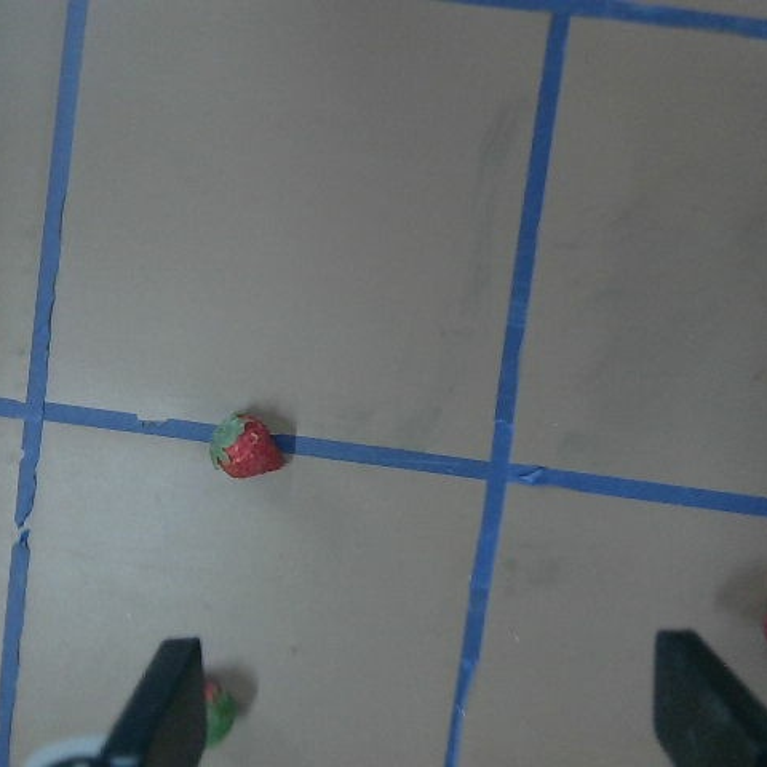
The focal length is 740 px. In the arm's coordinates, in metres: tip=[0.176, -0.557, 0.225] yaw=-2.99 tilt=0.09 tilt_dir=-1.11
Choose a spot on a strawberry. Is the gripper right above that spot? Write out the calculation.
Strawberry: at (243, 448)
Going straight down, the gripper lands at: (409, 490)
Error right in the image ≈ -0.079 m
Error up in the image ≈ 0.025 m
Image right, in the arm's axes = (cos(yaw), sin(yaw)) = (cos(-2.99), sin(-2.99)) = (-0.989, -0.151)
Image up, in the arm's axes = (-sin(yaw), cos(yaw)) = (0.151, -0.989)
Move = error right · image right + error up · image up = -0.079 · (-0.989, -0.151) + 0.025 · (0.151, -0.989) = (0.082, -0.013) m
Target = tip + move = (0.176, -0.557) + (0.082, -0.013) = (0.258, -0.570) m
Distance to move = √(0.082² + (-0.013)²) = 0.083 m
Lined up (within 0.02 m)? 0.083 ≥ 0.02, so no
